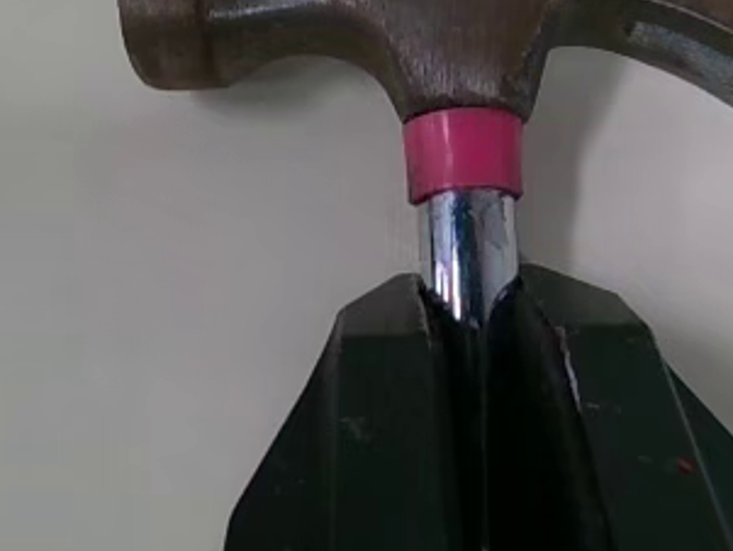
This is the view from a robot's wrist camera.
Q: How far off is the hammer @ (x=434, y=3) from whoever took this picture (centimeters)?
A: Approximately 10cm.
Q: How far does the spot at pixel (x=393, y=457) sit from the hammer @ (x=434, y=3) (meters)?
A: approx 0.05m
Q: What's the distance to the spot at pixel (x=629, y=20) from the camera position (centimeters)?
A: That's 10cm.
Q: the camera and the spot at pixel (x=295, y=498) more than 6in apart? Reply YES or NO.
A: NO
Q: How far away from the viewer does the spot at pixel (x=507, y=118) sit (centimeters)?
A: That's 10cm.
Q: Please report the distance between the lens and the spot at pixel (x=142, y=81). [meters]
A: Approximately 0.10m.
